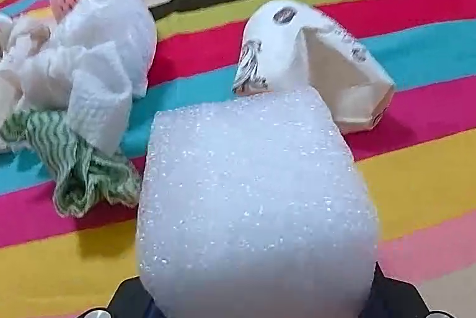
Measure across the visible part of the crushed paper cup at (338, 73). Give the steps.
Physical size ≈ 8.3 cm
Opposite edges: (242, 38), (393, 93)
Size in pixels = sqrt((393 - 242)^2 + (93 - 38)^2) = 161 px
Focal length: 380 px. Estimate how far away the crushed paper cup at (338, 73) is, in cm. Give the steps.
Depth = focal length * physical size / size in pixels = 380 * 8.3 / 161 = 19.6 cm
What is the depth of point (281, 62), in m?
0.17
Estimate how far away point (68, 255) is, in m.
0.16
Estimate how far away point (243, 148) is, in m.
0.10
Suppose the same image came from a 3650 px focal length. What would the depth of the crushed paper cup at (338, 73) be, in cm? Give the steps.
Depth = focal length * physical size / size in pixels = 3650 * 8.3 / 161 = 188.2 cm
